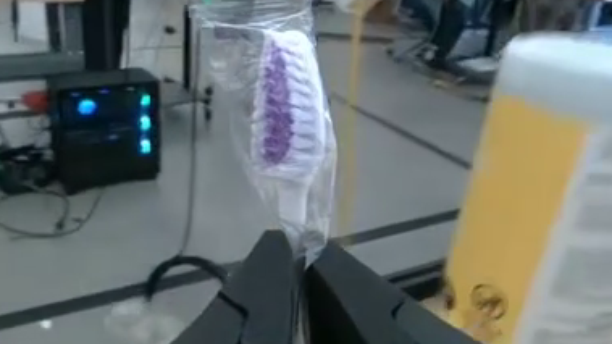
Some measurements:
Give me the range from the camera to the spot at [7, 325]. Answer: About 1.467 m from the camera.
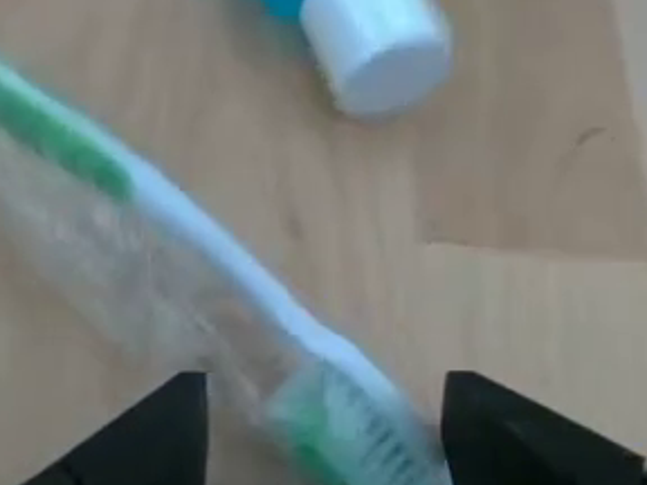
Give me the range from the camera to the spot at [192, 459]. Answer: About 0.087 m from the camera.
